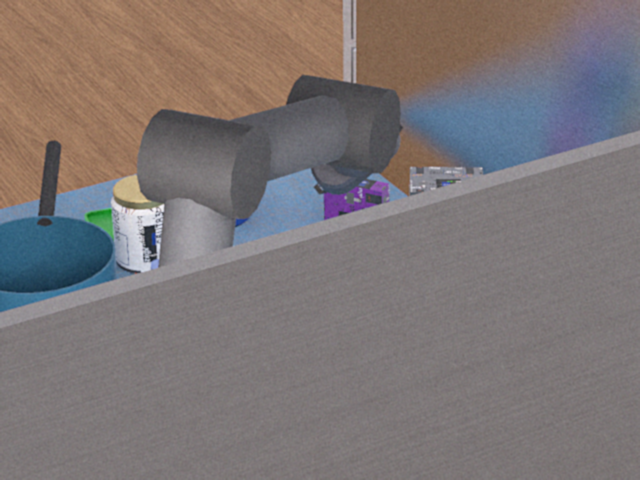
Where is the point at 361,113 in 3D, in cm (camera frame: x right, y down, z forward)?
(4.6, -14.1, 202.8)

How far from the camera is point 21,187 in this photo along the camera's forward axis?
13.854ft

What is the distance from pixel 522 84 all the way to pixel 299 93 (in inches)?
20.58

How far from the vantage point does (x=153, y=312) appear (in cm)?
136.8

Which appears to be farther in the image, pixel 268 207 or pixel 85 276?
pixel 268 207

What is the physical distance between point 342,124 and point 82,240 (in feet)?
1.781

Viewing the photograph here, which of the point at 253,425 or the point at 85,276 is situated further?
the point at 85,276

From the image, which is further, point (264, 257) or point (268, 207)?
point (268, 207)

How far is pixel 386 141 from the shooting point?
6.817 feet

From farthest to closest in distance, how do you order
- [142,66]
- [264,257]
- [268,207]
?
[142,66] → [268,207] → [264,257]

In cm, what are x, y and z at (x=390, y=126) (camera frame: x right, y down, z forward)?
(8.1, -13.0, 208.1)

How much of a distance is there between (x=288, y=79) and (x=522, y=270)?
3220mm

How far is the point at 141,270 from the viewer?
2.496 m

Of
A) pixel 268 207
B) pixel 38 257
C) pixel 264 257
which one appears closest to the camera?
pixel 264 257

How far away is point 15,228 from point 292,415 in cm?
101.9

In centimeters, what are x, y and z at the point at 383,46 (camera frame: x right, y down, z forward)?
(9.8, -29.9, 280.5)

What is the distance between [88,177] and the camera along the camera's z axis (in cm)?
426.2

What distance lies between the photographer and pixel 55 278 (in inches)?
97.00

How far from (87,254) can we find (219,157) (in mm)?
643

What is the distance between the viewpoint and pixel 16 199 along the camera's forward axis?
417.2 centimetres

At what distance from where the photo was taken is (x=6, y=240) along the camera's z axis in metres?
2.417

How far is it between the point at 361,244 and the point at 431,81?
1.290 meters

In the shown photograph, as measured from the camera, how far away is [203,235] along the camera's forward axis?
1.867 metres
